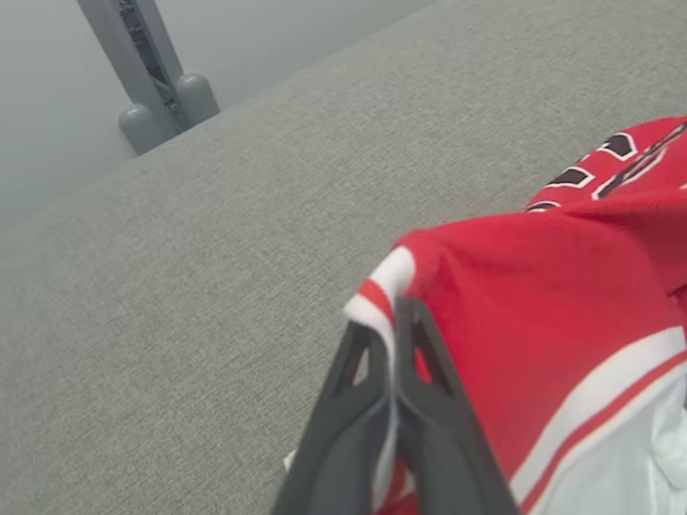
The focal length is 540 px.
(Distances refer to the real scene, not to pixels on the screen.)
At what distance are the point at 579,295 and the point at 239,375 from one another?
6.79 inches

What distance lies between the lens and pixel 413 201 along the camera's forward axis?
31.0 cm

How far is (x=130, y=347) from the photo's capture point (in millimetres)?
284

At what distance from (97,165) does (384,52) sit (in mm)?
395

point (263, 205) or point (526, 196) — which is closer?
point (526, 196)

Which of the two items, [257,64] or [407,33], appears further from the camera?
[257,64]

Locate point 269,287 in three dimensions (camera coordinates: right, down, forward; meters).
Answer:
(-0.039, 0.016, 0.290)

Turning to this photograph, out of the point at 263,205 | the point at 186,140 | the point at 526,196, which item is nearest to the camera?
the point at 526,196

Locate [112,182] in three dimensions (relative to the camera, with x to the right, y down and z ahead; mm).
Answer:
(-156, -51, 388)

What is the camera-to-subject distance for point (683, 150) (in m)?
0.205

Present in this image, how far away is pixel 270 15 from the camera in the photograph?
26.55 inches

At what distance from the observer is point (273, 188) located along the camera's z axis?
340mm

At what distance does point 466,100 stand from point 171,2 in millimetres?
398

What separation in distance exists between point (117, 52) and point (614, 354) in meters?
0.606

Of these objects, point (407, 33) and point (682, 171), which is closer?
point (682, 171)

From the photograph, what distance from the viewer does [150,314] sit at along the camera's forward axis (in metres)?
0.294

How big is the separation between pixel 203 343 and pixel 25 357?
0.097 meters

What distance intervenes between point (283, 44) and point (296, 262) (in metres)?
0.499

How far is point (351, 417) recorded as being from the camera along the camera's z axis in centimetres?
7.6

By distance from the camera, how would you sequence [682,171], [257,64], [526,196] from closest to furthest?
[682,171]
[526,196]
[257,64]

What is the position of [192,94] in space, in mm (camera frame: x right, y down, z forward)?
(-180, -197, 678)

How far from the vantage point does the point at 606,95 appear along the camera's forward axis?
34.1 cm

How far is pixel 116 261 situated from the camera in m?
0.327
